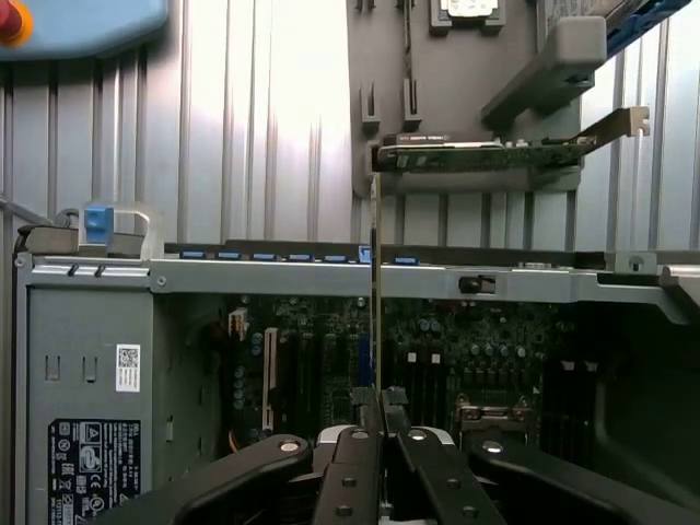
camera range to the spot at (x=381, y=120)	38 cm.
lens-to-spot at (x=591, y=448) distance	38 cm.
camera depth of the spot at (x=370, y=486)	8 cm.
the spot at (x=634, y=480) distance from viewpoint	33 cm.
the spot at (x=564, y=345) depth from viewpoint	38 cm.
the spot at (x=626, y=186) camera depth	40 cm.
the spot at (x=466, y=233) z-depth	40 cm.
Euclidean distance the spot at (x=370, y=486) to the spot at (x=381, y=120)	34 cm.
